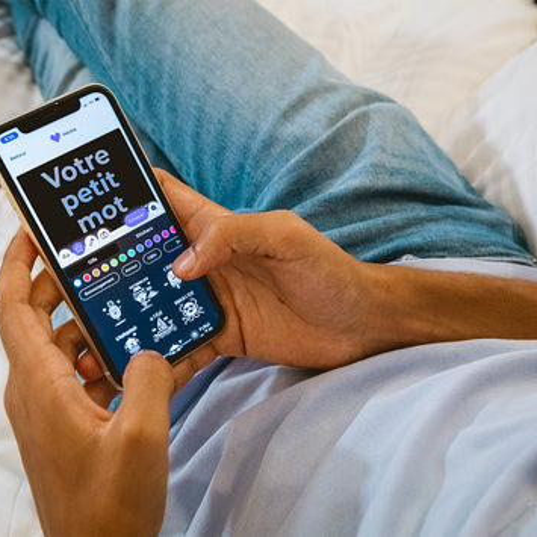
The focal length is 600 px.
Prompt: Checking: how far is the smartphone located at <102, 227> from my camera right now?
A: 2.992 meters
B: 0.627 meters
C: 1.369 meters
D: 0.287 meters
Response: D: 0.287 meters

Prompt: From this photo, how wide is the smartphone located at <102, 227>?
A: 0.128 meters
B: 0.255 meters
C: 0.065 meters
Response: C: 0.065 meters

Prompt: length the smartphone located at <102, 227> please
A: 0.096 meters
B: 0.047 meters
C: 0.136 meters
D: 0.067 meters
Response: C: 0.136 meters

